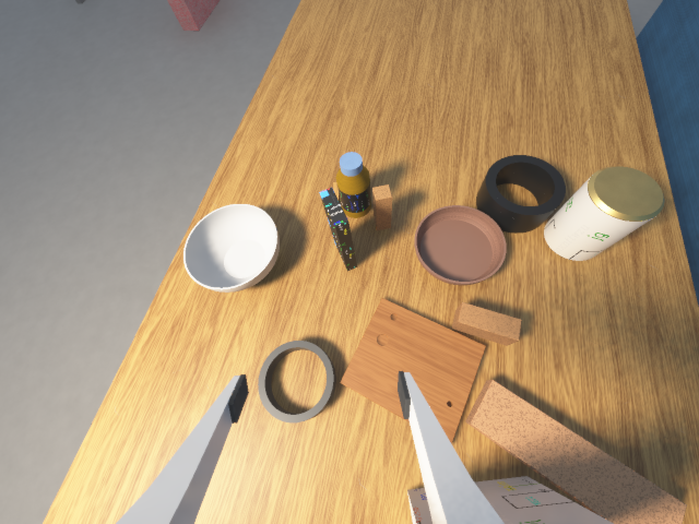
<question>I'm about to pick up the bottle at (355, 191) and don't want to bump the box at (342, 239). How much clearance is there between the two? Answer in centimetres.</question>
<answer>~4.0 cm</answer>
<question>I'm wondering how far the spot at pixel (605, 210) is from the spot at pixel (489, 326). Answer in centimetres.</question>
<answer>~17.5 cm</answer>
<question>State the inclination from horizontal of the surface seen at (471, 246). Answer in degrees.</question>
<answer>~0 deg</answer>
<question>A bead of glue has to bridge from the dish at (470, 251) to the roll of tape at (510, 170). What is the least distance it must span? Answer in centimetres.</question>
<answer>~0.8 cm</answer>
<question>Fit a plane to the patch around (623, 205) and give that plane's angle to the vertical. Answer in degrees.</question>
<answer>~90 deg</answer>
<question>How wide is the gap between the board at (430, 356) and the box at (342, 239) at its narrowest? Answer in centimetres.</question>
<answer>~6.1 cm</answer>
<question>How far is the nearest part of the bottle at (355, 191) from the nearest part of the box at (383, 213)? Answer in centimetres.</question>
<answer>~1.5 cm</answer>
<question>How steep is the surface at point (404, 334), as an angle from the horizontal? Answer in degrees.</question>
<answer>~0 deg</answer>
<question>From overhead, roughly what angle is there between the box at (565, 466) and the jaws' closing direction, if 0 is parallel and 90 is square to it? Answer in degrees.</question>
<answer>~37 deg</answer>
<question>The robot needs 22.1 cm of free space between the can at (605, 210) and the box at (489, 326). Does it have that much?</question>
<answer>no</answer>
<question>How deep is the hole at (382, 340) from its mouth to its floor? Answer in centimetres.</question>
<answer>~0.3 cm</answer>
